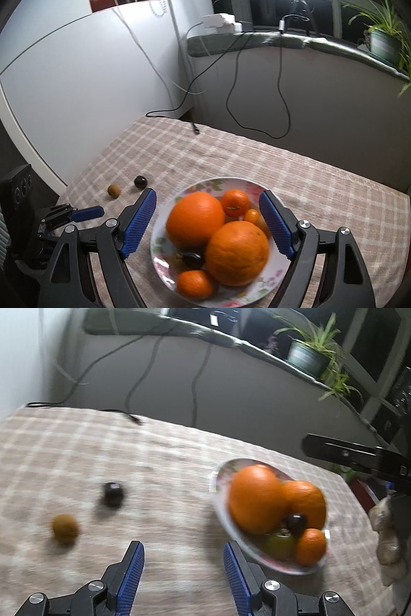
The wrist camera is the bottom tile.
The real-world width of the dark round fruit at (113,495) is close to 22 mm.
Looking through the camera, the greenish fruit at (280,544) is about 183 mm away.
